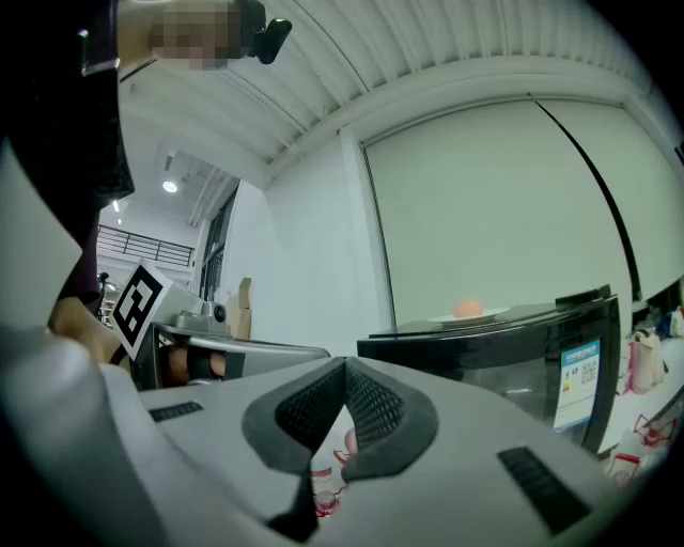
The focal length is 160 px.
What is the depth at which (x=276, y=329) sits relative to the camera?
123.7 centimetres

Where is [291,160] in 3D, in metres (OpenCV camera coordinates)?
(-0.607, -1.308, 1.541)

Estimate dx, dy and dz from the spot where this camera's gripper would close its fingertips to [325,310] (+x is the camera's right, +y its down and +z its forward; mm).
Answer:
(-117, 156, 889)

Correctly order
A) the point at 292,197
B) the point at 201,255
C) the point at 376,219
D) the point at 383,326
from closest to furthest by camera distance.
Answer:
the point at 383,326 < the point at 376,219 < the point at 292,197 < the point at 201,255

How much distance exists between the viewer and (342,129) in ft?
3.932

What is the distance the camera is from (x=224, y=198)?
4.155m

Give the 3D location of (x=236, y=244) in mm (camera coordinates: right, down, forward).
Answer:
(-1540, -468, 2024)

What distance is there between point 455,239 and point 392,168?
2.378 feet

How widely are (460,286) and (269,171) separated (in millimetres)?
2203

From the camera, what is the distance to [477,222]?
730mm

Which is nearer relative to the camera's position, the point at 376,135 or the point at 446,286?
the point at 446,286

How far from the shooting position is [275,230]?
1479 millimetres

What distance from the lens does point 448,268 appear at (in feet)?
2.573

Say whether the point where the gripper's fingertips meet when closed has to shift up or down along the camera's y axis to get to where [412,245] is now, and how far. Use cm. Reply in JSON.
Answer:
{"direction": "up", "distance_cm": 24.2}

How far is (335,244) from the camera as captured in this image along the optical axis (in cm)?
104.1

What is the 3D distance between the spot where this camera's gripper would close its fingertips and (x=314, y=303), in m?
0.974

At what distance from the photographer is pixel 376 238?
957 millimetres

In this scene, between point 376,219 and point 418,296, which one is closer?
point 418,296

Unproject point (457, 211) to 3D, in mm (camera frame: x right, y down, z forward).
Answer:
(655, -385, 793)

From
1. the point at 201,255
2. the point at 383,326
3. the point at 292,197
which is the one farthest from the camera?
the point at 201,255

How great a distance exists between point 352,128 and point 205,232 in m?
6.185

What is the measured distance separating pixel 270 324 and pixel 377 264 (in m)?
1.031

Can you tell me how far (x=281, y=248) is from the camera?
1.363 meters

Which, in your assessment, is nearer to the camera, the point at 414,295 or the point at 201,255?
the point at 414,295

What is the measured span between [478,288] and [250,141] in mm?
2427

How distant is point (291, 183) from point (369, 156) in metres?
0.825

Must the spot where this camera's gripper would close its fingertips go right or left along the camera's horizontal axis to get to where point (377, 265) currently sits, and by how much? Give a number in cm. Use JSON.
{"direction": "right", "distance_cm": 18.5}
